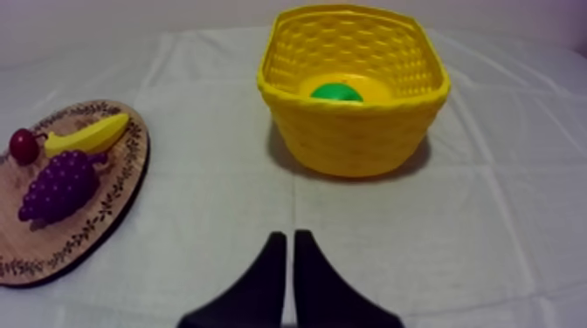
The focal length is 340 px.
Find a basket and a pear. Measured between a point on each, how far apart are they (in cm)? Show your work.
Basket: at (358, 140), depth ≈ 28.9 cm
Pear: at (336, 90), depth ≈ 35.4 cm
Difference across the image ≈ 5.9 cm
Depth difference = 35.4 − 28.9 = 6.5 cm
Distance = √(difference across the image² + depth difference²) = √(5.9² + 6.5²) = 8.8 cm
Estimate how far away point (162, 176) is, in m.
0.349
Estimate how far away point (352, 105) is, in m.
0.258
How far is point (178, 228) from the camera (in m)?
0.304
